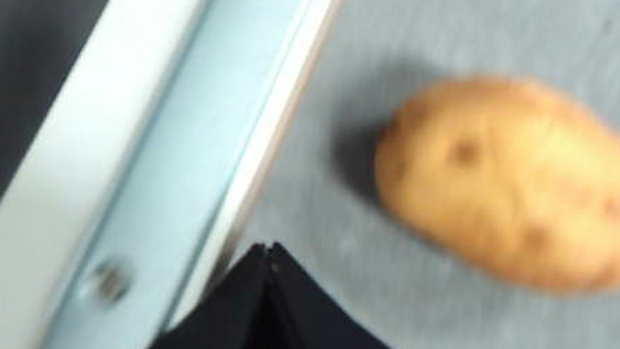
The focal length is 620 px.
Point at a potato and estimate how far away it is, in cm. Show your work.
Position in the image: (498, 168)
Edge pixels: (478, 266), (574, 103)
Span in the image = √((574 - 478)² + (266 - 103)²) = 189 px
True span ≈ 6.1 cm
Distance from the camera = focal length · true span / span in the image = 620 · 6.1 / 189 = 20.0 cm
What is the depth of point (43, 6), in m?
0.229
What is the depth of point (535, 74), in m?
0.251
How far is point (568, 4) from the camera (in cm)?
26.1
